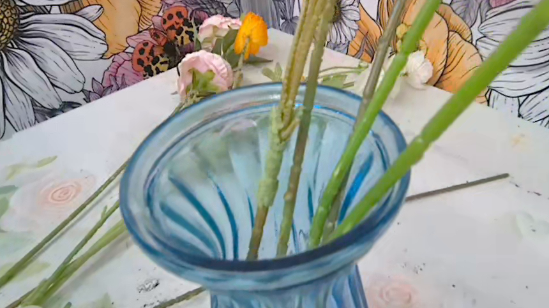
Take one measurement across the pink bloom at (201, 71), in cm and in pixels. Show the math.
True span ≈ 7.1 cm
Opposite edges: (178, 74), (231, 69)
Apparent span = √((231 − 178)² + (74 − 69)²) = 53 px
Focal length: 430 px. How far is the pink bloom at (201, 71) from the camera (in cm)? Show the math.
Depth = focal length × true span / apparent span = 430 × 7.1 / 53 = 57.6 cm
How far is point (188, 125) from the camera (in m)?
0.17
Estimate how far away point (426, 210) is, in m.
0.44
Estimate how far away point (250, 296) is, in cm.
12.9
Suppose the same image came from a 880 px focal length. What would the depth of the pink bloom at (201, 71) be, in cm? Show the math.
Depth = focal length × true span / apparent span = 880 × 7.1 / 53 = 117.9 cm
